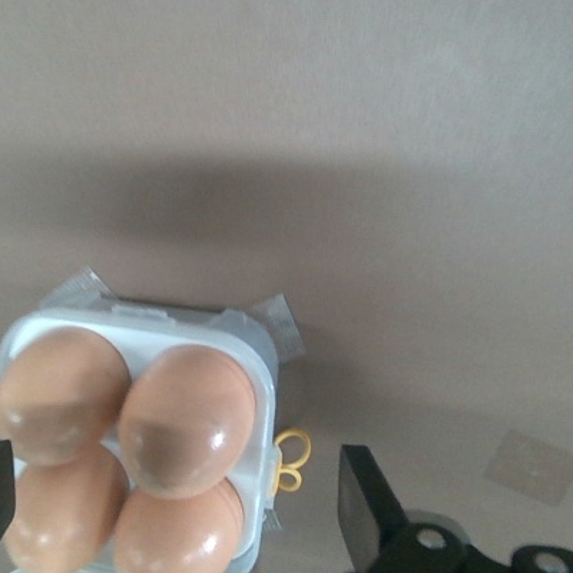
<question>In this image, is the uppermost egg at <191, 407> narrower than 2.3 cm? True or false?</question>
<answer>False</answer>
